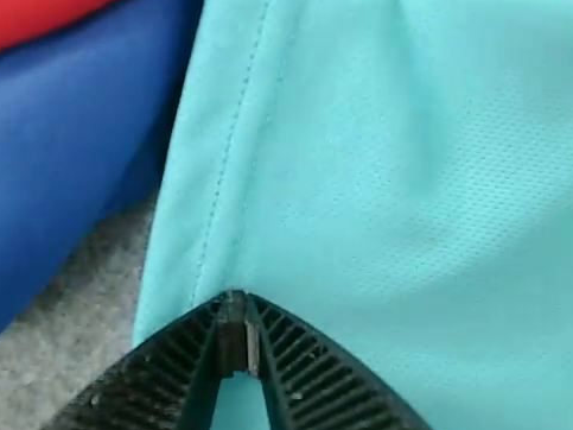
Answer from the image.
(1) How far off is the spot at pixel (x=62, y=212) from whoever took this picture?
Solution: 3.8 inches or so.
(2) Can you tell how far the spot at pixel (x=454, y=78) is from the camera?
Solution: The spot at pixel (x=454, y=78) sits about 4.8 inches away.
(3) Could you check if the spot at pixel (x=120, y=215) is closer to the camera than 10 inches? Return a boolean.
Solution: True
(4) Straight-line distance, the spot at pixel (x=310, y=214) to the spot at pixel (x=120, y=215)?
Solution: Straight line: 1.7 inches.
(5) Which has the lower depth value, the spot at pixel (x=88, y=75) or the spot at pixel (x=310, y=214)?
Solution: The spot at pixel (x=88, y=75), it seems.
(6) How far is the spot at pixel (x=82, y=328) from where the picture was taken?
Solution: Its depth is about 4.9 inches.
